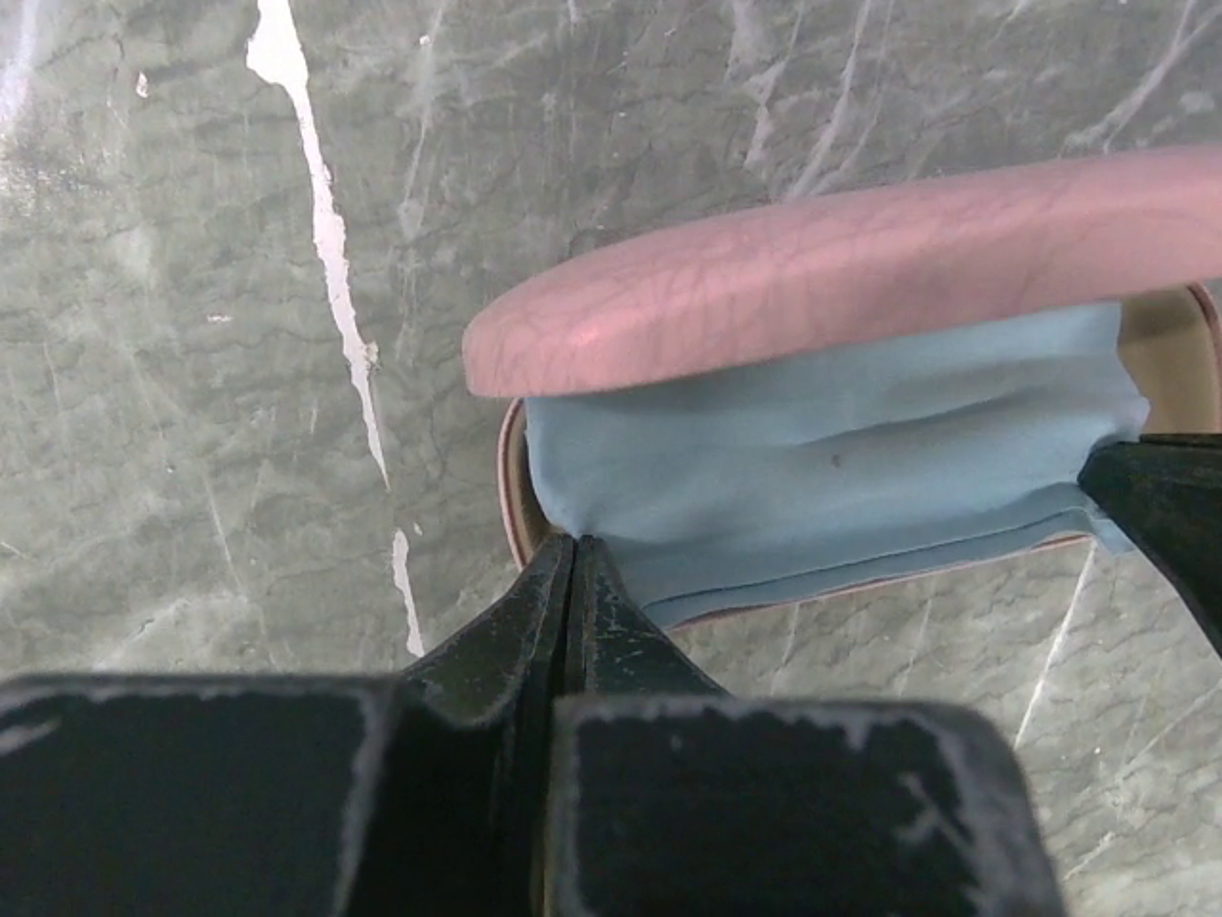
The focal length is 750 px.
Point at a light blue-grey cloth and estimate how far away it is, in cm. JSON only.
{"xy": [791, 478], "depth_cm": 15.3}
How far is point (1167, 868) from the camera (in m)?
0.216
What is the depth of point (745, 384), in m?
0.152
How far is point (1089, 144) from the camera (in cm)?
17.2
